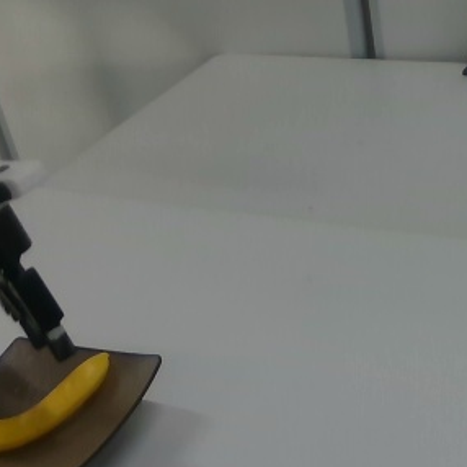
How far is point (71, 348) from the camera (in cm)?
102.8
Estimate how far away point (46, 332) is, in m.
1.01
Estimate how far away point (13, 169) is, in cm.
97.8
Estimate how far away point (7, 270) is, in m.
1.01
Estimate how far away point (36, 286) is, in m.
0.99
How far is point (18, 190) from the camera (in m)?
0.97
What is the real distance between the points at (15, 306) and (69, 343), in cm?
6.6
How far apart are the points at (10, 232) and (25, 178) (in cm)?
6.7
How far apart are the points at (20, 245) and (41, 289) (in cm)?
5.9
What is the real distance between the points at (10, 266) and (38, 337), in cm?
12.7
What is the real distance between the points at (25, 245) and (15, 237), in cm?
1.4
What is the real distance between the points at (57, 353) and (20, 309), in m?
0.06
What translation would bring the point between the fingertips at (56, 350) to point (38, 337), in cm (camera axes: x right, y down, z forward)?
-3.0, -1.2, 3.2
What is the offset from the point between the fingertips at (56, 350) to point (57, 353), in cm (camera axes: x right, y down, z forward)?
1.6, 0.0, -4.8
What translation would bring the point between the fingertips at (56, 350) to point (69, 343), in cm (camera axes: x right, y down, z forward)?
2.8, -1.1, -4.9
